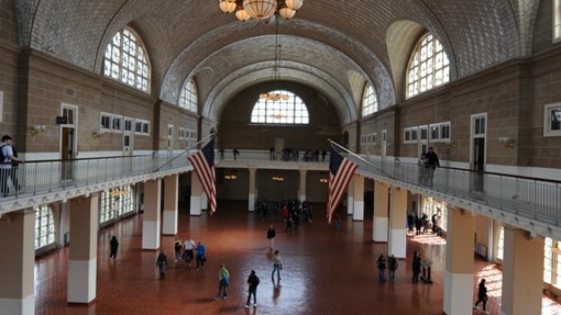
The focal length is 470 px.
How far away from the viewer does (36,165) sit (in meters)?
10.6

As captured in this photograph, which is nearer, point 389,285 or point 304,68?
point 389,285

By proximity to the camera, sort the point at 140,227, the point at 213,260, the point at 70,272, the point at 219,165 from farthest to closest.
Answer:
the point at 219,165
the point at 140,227
the point at 213,260
the point at 70,272

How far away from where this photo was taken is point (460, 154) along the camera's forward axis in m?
17.1

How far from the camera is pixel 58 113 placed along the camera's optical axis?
1478cm

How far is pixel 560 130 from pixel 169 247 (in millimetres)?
17973

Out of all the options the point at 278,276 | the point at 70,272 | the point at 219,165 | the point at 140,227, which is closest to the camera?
the point at 70,272

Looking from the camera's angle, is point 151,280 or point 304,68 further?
point 304,68

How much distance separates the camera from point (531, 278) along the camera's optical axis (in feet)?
35.2

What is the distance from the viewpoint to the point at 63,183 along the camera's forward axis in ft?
39.4

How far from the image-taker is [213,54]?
1223 inches

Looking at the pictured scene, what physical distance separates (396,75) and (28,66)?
18570mm

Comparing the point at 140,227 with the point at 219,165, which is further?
the point at 219,165

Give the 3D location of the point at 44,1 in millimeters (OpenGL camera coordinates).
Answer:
(-6696, 4432, -13068)

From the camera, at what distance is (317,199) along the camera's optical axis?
48.4 meters

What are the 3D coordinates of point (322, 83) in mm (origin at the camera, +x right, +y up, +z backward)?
(4091, 7144, -45355)

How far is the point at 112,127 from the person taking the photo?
66.8ft

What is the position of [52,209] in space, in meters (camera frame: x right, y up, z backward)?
(-10.30, -2.33, -21.00)

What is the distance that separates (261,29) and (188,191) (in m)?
19.8

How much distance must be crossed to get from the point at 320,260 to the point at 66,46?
1375 cm

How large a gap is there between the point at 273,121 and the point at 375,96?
19.4 meters

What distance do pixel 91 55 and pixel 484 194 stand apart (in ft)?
45.9

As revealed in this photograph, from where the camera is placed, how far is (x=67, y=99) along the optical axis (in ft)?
50.4
